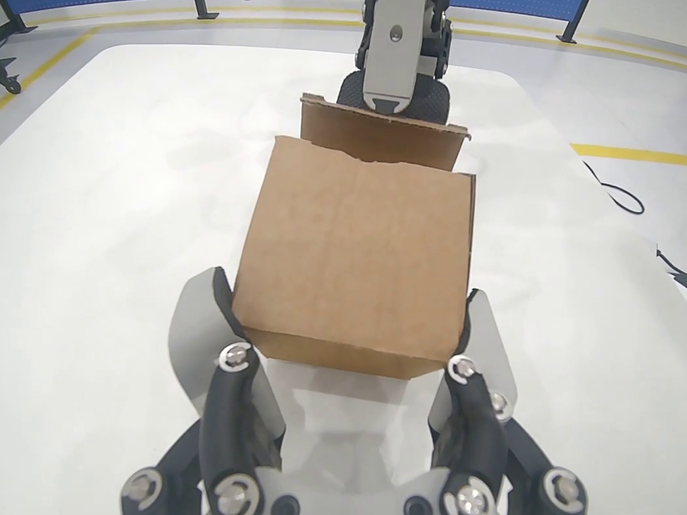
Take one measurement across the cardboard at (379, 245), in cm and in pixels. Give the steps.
Physical size ≈ 8.3 cm
Endpoints: (252, 218), (469, 265)
Size in pixels = √((469 − 252)² + (265 − 218)²) = 222 px
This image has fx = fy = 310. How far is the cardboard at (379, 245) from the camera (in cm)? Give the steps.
Distance from the camera = focal length × physical size / size in pixels = 310 × 8.3 / 222 = 11.6 cm
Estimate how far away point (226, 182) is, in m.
0.260
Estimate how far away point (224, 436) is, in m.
0.070
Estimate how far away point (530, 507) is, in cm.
7.0
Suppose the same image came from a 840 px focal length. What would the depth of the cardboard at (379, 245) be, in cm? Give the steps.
Distance from the camera = focal length × physical size / size in pixels = 840 × 8.3 / 222 = 31.4 cm
